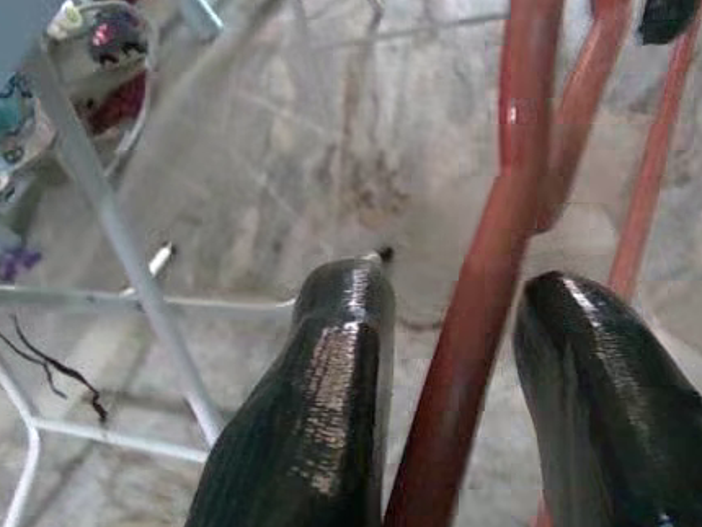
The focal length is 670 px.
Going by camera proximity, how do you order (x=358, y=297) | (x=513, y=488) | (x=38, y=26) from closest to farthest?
1. (x=358, y=297)
2. (x=38, y=26)
3. (x=513, y=488)

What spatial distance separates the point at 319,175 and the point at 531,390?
121.8 cm

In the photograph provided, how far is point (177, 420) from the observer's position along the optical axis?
1.105 metres

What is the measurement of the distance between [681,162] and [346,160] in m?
0.601

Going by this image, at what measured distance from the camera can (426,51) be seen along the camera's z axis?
53.87 inches

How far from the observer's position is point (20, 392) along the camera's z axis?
3.358 feet

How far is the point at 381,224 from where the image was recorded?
3.774 feet

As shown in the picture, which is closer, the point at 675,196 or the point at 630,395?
the point at 630,395

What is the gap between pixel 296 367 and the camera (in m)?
0.071

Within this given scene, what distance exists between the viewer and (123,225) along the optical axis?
733 millimetres

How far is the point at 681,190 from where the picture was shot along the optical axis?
937 millimetres

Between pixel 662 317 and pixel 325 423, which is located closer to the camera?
pixel 325 423

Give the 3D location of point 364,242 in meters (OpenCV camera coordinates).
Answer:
(0.027, -0.037, 1.141)

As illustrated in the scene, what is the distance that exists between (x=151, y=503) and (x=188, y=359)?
366 millimetres

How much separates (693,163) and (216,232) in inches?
33.92

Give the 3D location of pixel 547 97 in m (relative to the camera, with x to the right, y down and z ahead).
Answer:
(0.029, -0.025, 0.096)

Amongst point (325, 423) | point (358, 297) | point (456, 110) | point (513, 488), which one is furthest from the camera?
point (456, 110)

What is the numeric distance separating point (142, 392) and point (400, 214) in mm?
536

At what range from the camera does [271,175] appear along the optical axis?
134.6 centimetres

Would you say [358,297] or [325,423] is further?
[358,297]

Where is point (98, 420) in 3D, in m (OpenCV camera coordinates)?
(-0.426, 0.267, 1.178)

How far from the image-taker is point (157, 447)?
36.12 inches

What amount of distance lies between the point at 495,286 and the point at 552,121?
1.07 inches
